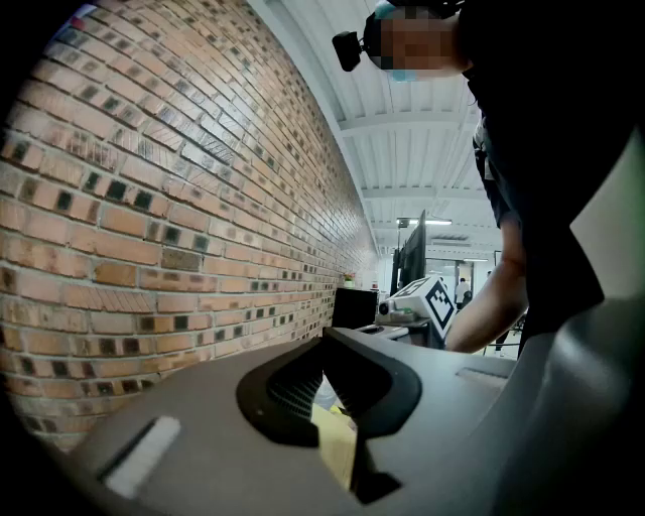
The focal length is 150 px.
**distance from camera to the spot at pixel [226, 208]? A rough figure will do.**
465 mm

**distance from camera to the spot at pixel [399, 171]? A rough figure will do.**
2548 mm

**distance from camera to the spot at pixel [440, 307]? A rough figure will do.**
167 mm

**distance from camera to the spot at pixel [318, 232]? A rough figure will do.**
1182 mm

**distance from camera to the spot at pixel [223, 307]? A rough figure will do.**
471 mm

